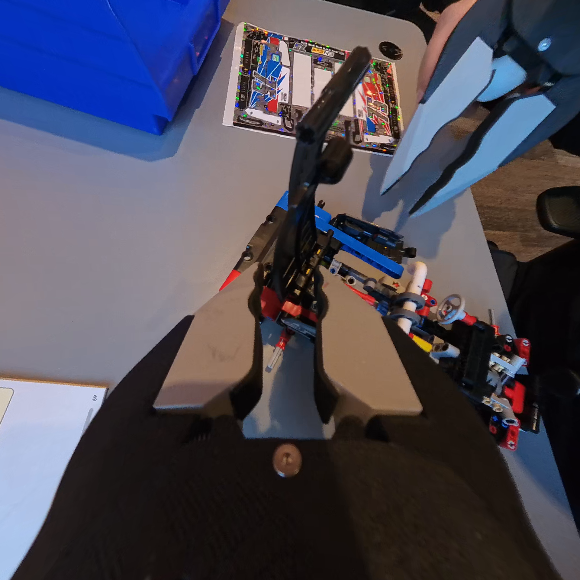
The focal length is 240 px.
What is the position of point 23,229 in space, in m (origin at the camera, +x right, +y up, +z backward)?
(-0.196, 0.045, -0.179)

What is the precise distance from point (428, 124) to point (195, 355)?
0.213 metres

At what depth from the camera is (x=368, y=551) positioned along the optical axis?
3.9cm

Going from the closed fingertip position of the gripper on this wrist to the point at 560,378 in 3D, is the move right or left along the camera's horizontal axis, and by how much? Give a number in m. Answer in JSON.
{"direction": "right", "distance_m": 0.277}

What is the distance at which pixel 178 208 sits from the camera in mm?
207

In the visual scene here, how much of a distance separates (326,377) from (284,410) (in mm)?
124

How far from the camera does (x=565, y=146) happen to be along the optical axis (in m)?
0.278

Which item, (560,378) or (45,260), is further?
(560,378)

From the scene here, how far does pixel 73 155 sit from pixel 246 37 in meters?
0.232

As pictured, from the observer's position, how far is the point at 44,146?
0.200 metres

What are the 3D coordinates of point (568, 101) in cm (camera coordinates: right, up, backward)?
(17.8, 12.0, -15.5)

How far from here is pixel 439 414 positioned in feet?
0.202

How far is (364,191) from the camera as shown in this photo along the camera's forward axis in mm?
251

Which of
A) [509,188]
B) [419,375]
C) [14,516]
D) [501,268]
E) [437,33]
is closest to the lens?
[419,375]

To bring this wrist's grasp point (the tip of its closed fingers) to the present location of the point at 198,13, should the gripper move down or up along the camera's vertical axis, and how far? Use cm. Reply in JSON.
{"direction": "up", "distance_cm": 22.0}

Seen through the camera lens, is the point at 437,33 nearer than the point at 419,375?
No

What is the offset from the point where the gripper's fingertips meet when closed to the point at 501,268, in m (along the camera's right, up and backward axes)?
(0.320, 0.018, -0.215)

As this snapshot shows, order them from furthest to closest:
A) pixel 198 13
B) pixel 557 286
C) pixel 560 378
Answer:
1. pixel 557 286
2. pixel 560 378
3. pixel 198 13

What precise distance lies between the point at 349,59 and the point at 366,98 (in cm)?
28.3

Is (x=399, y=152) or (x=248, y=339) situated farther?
(x=399, y=152)

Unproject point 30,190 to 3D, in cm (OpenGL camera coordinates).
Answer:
(-20.1, 7.7, -18.8)

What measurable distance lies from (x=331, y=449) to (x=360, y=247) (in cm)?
14.1

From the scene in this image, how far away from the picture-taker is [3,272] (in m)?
0.169

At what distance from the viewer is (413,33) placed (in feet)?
1.152

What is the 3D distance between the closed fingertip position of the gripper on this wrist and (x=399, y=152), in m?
0.132

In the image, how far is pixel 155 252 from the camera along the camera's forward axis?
0.633 ft

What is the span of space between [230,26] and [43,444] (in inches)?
16.95
